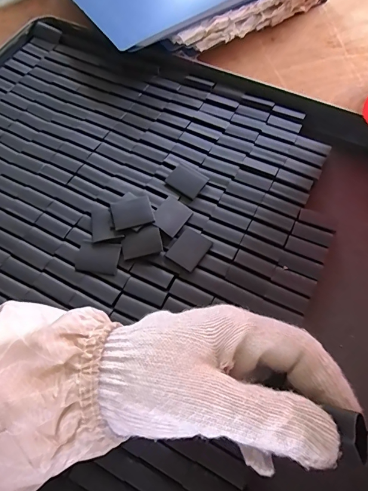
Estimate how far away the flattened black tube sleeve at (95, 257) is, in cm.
29.0
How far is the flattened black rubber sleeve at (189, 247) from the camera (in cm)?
29.1
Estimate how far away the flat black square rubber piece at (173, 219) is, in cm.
30.3
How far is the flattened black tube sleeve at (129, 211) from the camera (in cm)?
29.9
